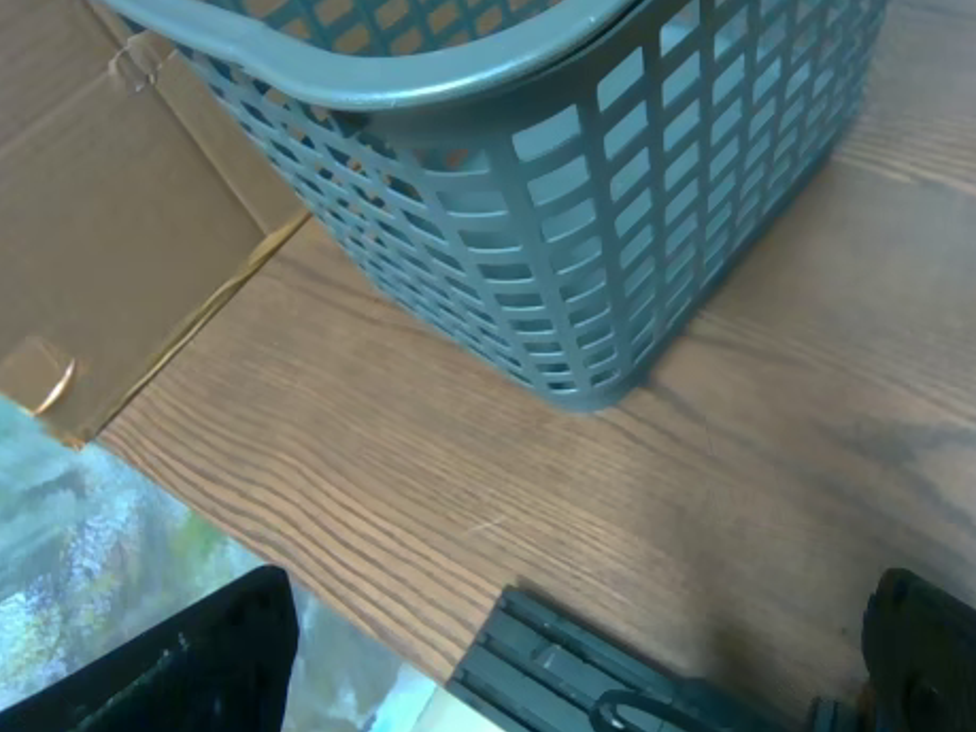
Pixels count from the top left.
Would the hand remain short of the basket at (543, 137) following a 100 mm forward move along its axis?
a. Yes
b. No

a

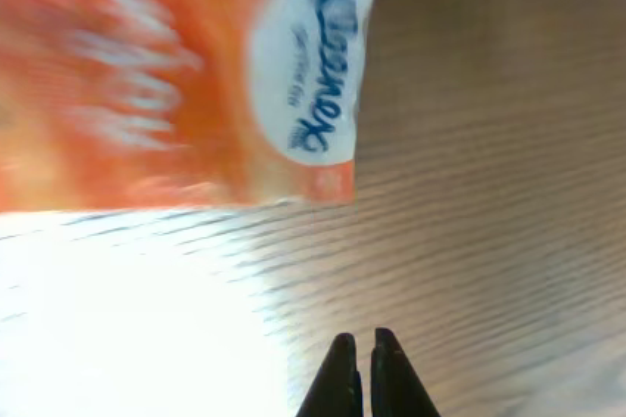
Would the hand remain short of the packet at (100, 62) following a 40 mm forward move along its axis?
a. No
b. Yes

a

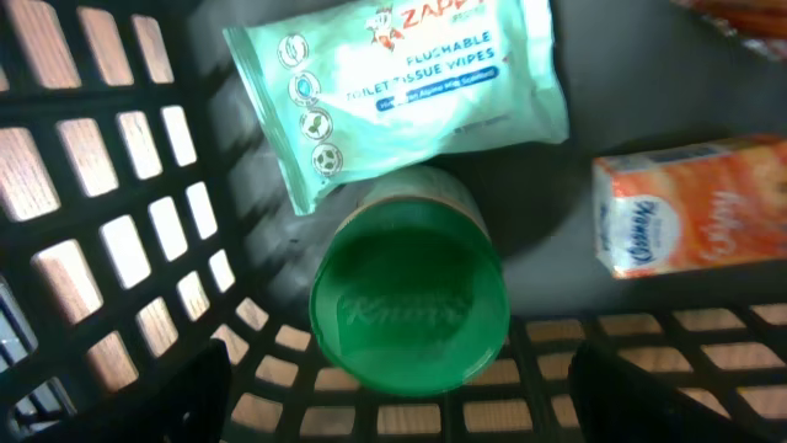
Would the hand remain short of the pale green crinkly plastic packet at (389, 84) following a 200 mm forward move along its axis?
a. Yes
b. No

b

